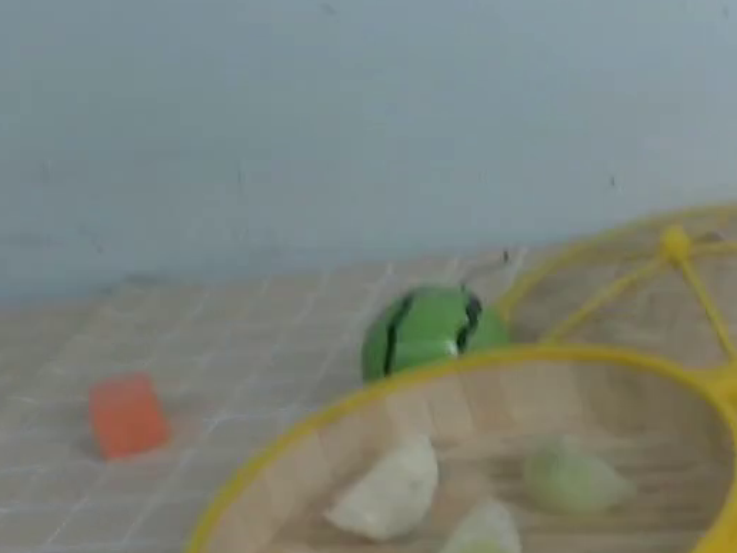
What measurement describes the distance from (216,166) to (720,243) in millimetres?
381

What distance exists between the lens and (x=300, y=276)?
36.93 inches

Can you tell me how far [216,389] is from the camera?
80.4 cm

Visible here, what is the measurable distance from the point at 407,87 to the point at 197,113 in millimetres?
159

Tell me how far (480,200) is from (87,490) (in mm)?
322

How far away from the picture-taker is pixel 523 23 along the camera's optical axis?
79.7 cm

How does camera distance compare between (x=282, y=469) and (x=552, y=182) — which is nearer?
(x=282, y=469)

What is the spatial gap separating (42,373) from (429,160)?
1.018ft

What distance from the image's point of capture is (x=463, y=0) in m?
0.804

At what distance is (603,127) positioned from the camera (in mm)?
815

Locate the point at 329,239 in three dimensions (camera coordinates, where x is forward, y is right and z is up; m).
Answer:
(0.931, -0.028, 0.027)

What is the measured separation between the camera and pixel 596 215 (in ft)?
2.782

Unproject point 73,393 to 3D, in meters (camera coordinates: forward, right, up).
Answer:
(0.866, -0.196, -0.078)

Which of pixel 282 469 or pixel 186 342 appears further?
pixel 186 342

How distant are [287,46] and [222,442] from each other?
278mm

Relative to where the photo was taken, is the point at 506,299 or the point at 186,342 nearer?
the point at 506,299

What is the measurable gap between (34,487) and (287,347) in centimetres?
17.8

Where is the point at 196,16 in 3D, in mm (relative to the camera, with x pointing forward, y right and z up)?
(875, -114, 173)

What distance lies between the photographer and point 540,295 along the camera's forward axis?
731 mm

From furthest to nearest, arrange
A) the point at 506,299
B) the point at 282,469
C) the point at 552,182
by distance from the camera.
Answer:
1. the point at 552,182
2. the point at 506,299
3. the point at 282,469

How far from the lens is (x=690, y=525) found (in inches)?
19.34

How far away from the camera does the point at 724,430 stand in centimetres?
48.7

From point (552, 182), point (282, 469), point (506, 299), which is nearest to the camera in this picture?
point (282, 469)
